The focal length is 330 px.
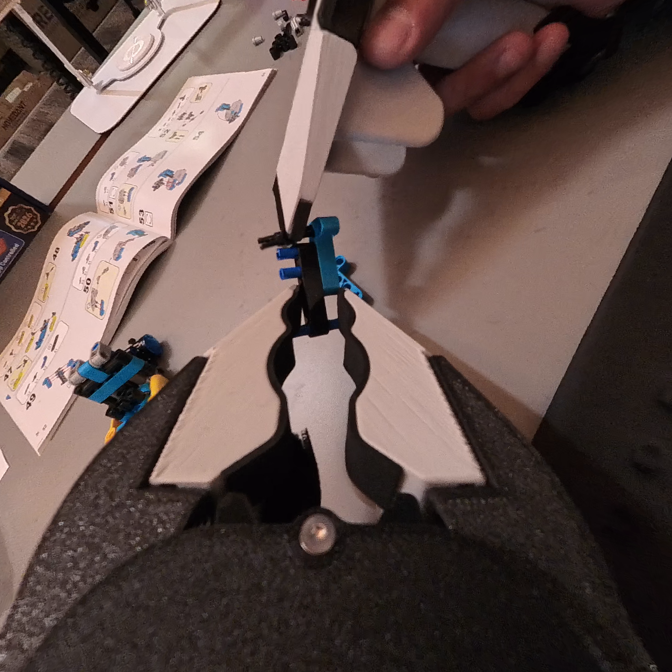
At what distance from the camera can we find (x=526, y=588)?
49 mm

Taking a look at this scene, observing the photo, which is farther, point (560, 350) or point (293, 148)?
point (560, 350)

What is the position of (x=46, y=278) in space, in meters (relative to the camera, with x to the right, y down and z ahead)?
(-0.268, -0.054, 0.286)

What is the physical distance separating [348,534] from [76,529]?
0.046 metres

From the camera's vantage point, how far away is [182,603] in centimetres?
4.5

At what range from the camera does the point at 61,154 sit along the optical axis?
1.317ft

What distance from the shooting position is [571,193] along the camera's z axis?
15.9 cm

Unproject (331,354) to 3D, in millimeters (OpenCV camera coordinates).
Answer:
(-3, 9, 178)

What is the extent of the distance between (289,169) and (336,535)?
0.116 m

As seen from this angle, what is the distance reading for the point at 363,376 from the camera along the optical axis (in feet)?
0.337

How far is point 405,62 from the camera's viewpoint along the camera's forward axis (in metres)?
0.114

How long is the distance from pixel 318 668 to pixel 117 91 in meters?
0.572

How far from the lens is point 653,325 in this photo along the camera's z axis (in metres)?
0.117

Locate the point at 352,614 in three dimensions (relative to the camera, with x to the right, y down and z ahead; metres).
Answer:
(0.002, 0.037, 0.045)

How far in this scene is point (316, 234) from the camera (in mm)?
130

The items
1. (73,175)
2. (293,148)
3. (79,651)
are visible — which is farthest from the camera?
(73,175)

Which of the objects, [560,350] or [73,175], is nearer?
[560,350]

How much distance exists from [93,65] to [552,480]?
3.481 metres

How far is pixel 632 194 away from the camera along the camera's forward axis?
150 mm

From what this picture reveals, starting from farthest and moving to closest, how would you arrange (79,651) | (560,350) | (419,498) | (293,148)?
(560,350), (293,148), (419,498), (79,651)

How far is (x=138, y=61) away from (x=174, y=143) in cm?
21.2

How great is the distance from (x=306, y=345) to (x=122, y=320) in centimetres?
16.6
